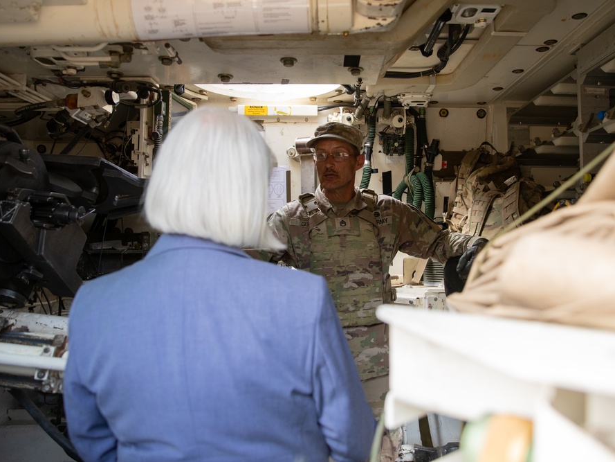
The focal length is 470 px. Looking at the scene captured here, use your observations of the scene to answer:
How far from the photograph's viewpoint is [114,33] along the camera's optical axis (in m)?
1.95

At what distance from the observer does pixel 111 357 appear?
1.24 metres

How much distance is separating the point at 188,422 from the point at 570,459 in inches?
36.2

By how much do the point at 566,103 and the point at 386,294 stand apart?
225 cm

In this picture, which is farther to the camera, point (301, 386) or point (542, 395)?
point (301, 386)

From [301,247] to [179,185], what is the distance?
2.05 m

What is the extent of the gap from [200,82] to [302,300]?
2162 mm

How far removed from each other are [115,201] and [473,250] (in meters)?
2.06

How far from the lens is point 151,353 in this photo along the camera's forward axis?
4.00 feet

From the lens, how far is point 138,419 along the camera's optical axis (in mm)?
1242

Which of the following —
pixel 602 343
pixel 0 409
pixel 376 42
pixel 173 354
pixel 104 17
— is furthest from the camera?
pixel 0 409

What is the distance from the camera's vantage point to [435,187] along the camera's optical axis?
4.52 metres

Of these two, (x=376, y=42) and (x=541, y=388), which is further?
(x=376, y=42)

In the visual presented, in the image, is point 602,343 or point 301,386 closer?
point 602,343

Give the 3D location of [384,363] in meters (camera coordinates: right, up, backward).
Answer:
(0.52, -0.89, -3.18)

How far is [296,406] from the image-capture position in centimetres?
131

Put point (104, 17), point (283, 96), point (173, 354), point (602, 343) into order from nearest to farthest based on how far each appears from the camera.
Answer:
point (602, 343) → point (173, 354) → point (104, 17) → point (283, 96)

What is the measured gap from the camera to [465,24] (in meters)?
2.69

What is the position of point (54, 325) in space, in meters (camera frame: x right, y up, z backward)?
(-1.15, -0.43, -2.13)

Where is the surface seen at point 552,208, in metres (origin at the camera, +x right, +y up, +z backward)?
(1.90, 0.18, -3.70)

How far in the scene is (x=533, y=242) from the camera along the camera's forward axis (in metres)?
0.79

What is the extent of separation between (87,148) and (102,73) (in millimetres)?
1549

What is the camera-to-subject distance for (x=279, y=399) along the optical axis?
1270 mm
